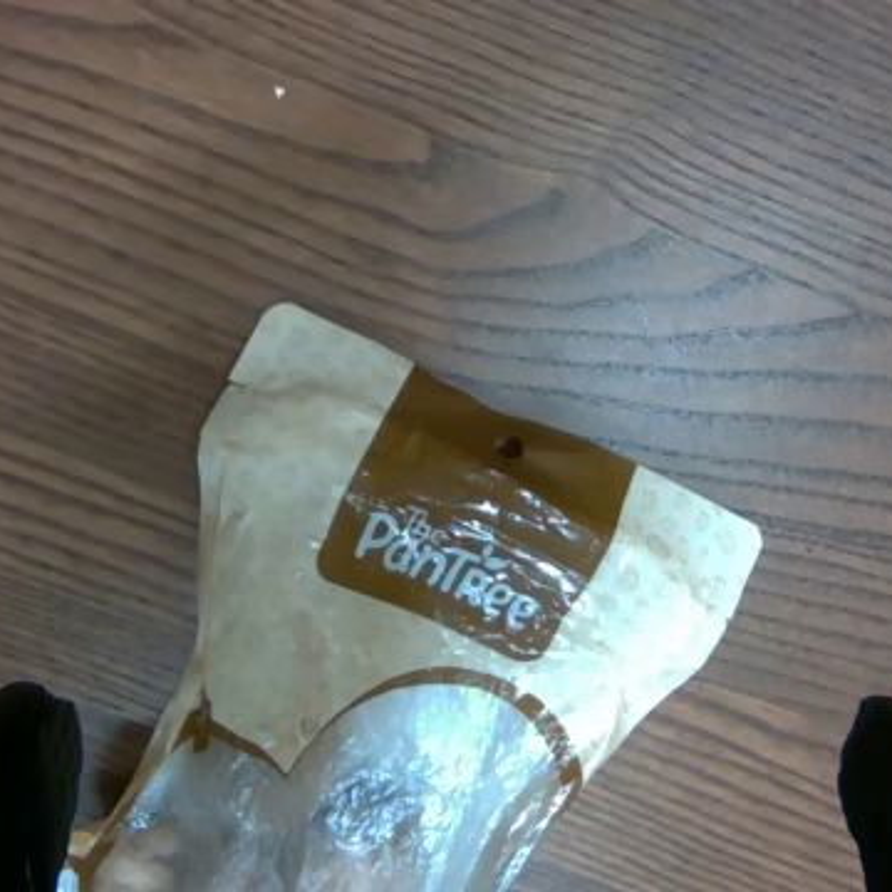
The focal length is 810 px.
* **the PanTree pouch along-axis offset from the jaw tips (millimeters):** 108
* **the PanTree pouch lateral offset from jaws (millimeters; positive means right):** 4
